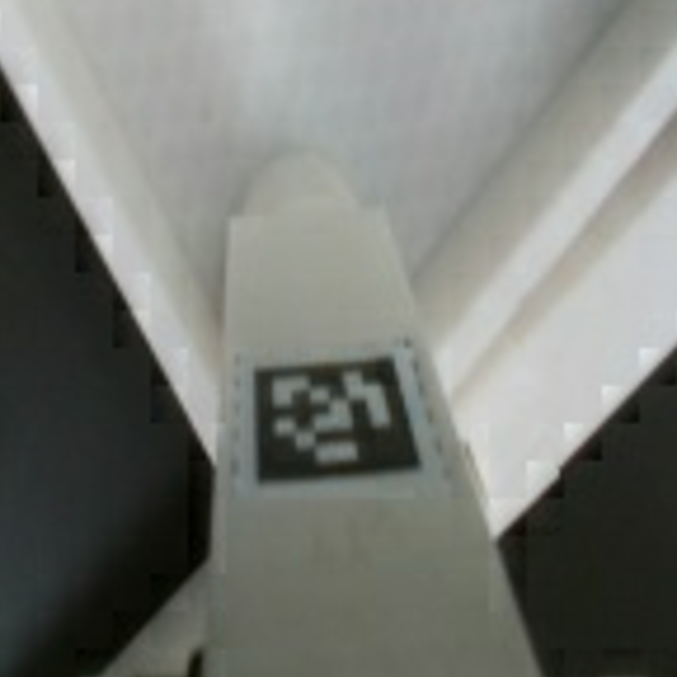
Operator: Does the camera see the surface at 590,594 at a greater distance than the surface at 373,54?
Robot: yes
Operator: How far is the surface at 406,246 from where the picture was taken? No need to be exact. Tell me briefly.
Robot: The surface at 406,246 sits about 18 centimetres away.
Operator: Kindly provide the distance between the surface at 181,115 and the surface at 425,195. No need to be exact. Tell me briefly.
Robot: roughly 6 centimetres
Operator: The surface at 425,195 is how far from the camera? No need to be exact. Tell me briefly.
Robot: The surface at 425,195 sits about 18 centimetres away.
